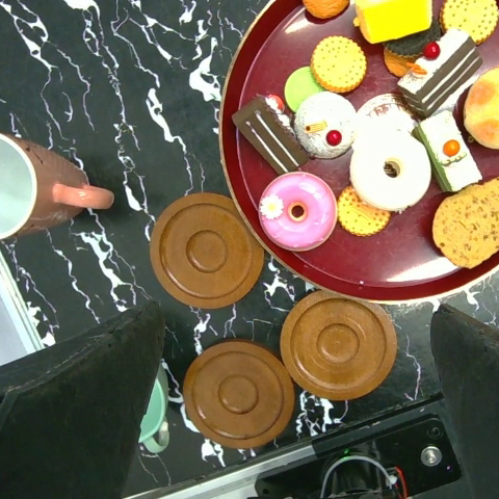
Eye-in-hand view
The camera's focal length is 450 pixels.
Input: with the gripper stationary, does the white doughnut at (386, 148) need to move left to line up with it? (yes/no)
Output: yes
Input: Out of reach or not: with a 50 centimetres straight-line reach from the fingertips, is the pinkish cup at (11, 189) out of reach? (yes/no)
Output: no
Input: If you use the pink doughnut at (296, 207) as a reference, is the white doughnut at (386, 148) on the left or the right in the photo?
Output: right
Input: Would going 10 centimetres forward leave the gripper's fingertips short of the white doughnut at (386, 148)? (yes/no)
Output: yes
